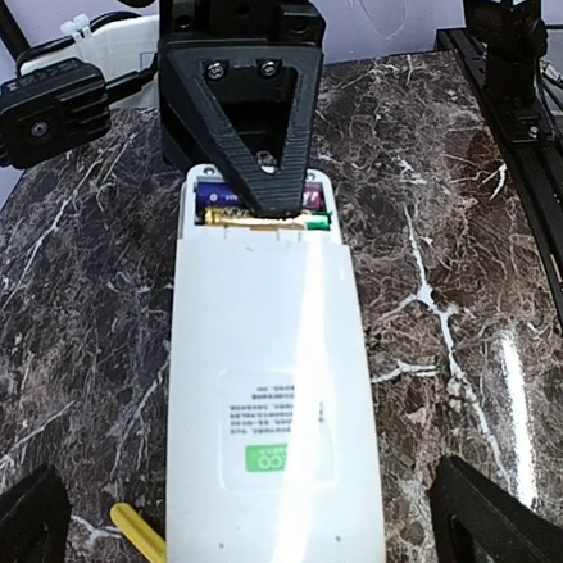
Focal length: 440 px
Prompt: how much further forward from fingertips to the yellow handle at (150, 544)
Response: about 95 mm

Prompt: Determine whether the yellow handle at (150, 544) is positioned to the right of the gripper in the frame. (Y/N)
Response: N

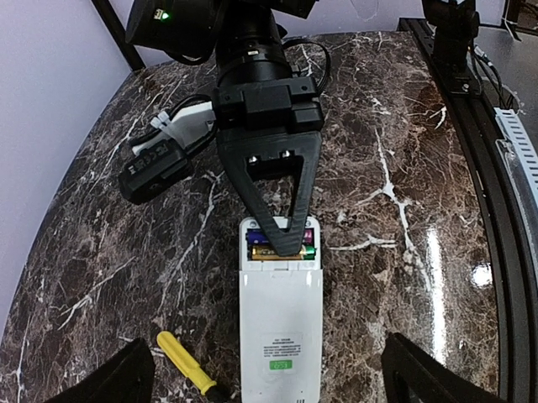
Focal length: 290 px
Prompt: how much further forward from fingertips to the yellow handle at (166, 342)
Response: about 118 mm

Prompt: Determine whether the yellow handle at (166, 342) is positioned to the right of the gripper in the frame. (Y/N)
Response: N

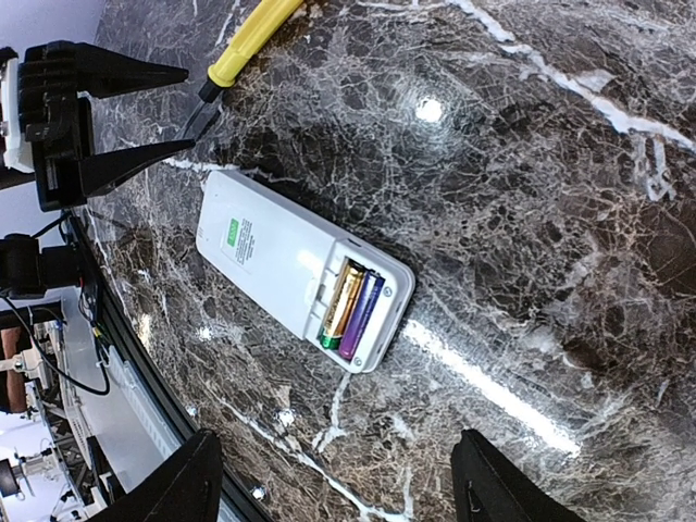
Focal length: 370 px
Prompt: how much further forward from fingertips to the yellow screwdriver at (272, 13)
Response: about 147 mm

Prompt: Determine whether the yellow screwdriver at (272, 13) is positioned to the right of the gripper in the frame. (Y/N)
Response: N

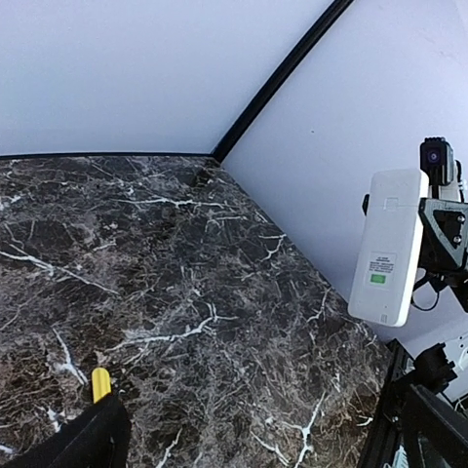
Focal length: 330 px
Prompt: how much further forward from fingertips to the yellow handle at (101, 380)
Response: about 143 mm

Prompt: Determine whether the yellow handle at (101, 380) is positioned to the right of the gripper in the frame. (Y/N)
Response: N

